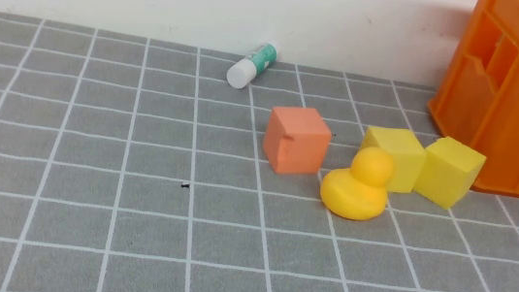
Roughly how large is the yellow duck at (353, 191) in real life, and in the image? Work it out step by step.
Real size ~ 5.4 cm
Opposite edges: (348, 218), (363, 148)
Size in the image = sqrt((363 - 348)**2 + (218 - 148)**2) = 72 px
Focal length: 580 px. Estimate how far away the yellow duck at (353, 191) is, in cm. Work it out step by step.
Distance = focal length * real size / size in the image = 580 * 5.4 / 72 = 43.5 cm
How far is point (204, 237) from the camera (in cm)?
38.5
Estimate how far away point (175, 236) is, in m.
0.381
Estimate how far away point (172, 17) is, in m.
0.575
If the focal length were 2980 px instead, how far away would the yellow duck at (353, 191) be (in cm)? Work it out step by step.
Distance = focal length * real size / size in the image = 2980 * 5.4 / 72 = 223.5 cm
